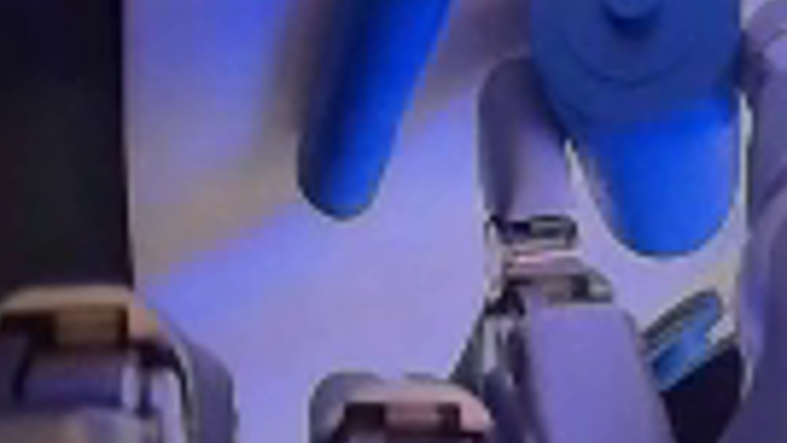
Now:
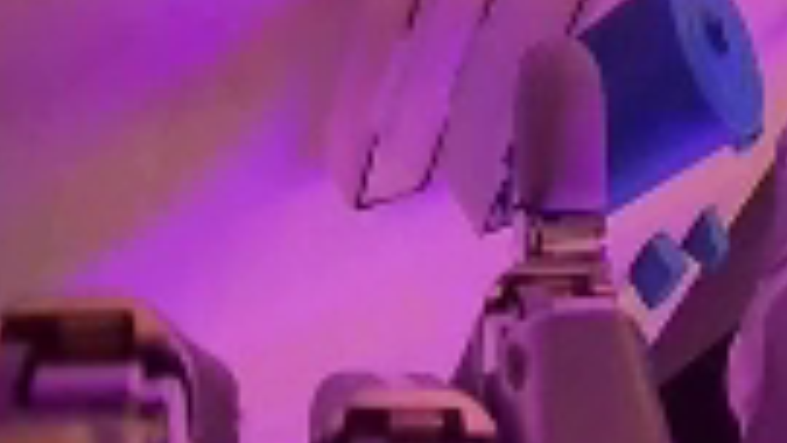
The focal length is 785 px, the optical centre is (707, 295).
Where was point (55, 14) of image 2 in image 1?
out of view
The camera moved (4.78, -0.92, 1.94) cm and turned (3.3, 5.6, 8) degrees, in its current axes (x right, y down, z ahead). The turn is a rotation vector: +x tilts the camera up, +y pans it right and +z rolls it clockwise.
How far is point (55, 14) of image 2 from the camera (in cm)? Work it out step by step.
In image 1: out of view, so can't triangulate
Depth ≈ 8.0 cm
